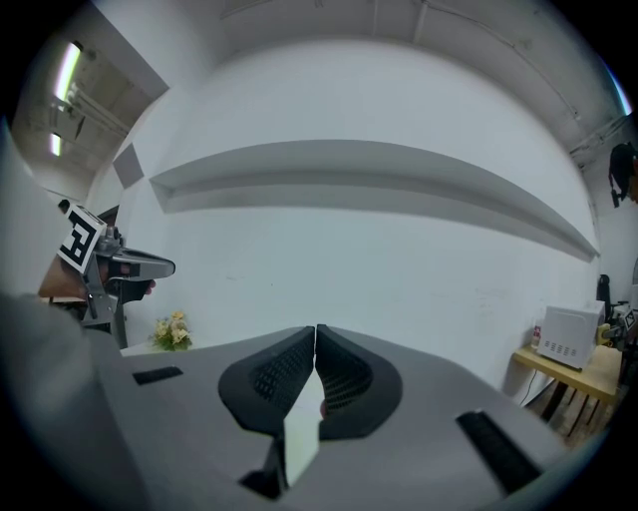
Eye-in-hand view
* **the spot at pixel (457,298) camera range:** 17.3 inches
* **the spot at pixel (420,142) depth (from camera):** 13.6 inches
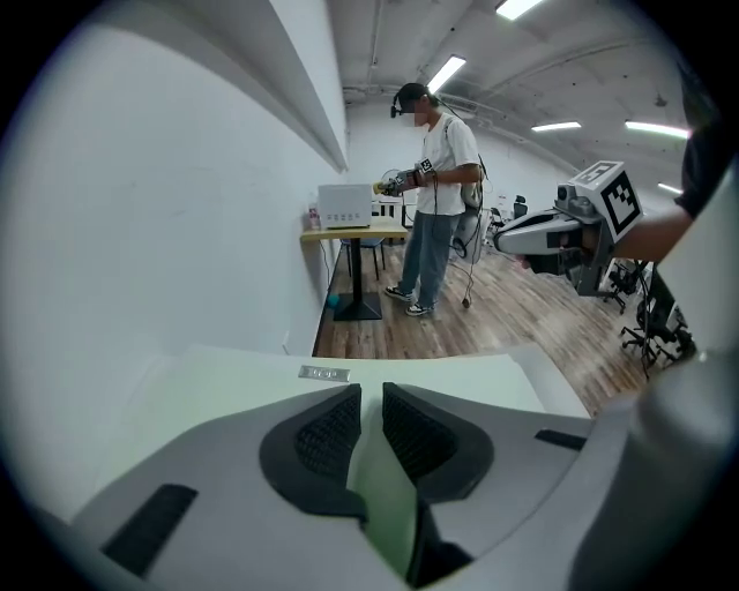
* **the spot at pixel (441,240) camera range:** 45.9 inches
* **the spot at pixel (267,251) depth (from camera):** 23.2 inches
